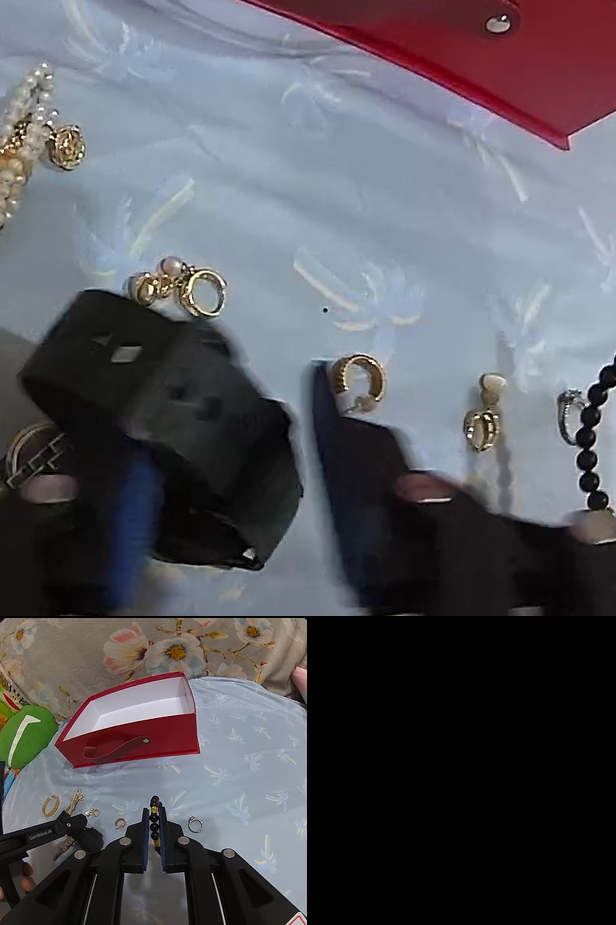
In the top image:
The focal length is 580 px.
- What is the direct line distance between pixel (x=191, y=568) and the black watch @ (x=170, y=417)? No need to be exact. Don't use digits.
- three inches
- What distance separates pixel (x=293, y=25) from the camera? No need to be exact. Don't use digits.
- nine inches
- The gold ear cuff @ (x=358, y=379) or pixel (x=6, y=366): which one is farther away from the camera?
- the gold ear cuff @ (x=358, y=379)
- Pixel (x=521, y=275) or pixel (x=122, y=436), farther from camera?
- pixel (x=521, y=275)
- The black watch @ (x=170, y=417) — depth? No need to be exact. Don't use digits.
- four inches
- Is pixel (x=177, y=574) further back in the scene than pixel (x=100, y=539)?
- yes
